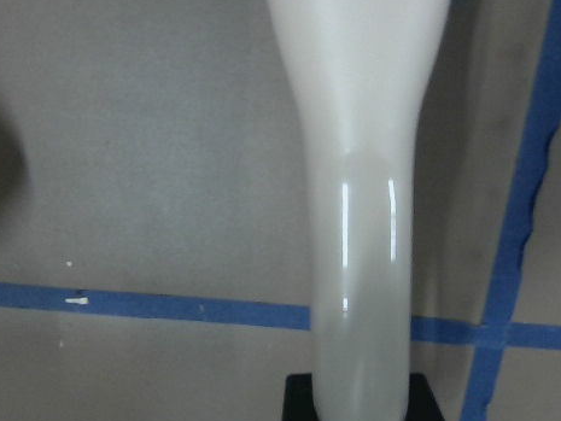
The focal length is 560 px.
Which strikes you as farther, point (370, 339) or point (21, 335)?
point (21, 335)

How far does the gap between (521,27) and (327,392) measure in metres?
0.106

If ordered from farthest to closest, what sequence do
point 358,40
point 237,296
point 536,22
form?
point 237,296, point 536,22, point 358,40

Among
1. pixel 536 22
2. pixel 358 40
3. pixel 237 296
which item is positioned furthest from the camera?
pixel 237 296

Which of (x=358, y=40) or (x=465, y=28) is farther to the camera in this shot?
(x=465, y=28)

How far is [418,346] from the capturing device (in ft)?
0.623

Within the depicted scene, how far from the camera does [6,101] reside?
0.555ft

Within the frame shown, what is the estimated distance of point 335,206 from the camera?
0.412ft

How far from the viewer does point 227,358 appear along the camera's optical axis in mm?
201

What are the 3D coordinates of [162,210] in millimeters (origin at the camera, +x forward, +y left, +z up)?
(179, 37, 0)

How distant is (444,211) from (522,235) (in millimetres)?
26

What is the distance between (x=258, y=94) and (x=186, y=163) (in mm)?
31

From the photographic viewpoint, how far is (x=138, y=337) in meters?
0.201

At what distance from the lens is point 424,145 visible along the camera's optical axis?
0.525 feet

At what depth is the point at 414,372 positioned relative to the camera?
19.4 cm

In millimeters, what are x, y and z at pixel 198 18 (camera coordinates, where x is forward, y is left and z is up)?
(153, 22, 52)

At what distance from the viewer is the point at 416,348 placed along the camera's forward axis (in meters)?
0.190

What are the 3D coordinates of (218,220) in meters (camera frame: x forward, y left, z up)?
(0.178, 0.019, -0.003)

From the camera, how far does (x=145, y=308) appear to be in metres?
0.195

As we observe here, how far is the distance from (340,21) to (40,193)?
115 millimetres

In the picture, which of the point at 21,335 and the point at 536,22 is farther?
the point at 21,335

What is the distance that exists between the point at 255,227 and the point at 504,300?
8.5cm

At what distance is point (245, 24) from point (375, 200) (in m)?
0.064
